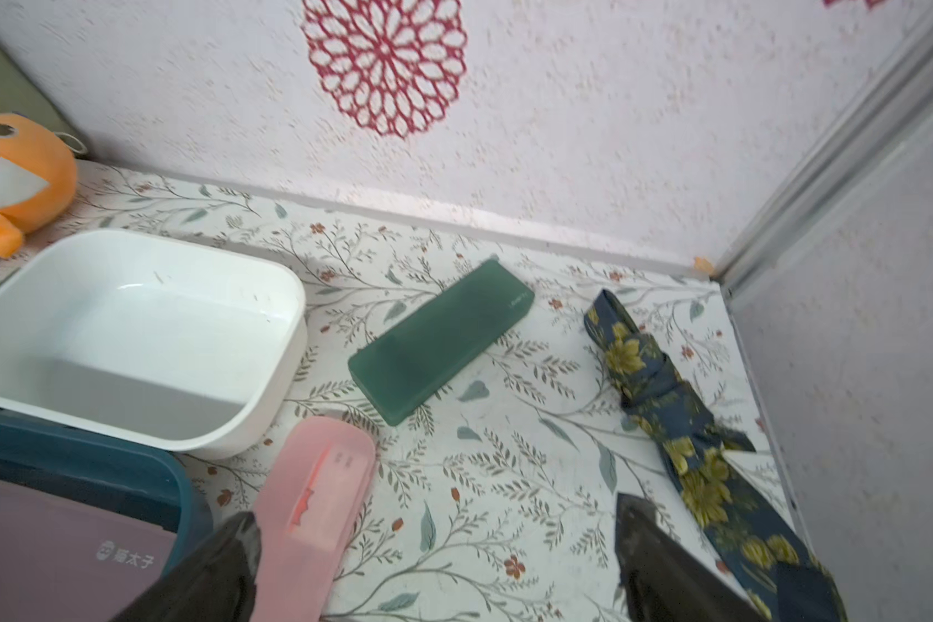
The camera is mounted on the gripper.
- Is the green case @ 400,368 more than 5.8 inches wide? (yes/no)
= no
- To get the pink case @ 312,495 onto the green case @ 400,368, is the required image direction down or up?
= up
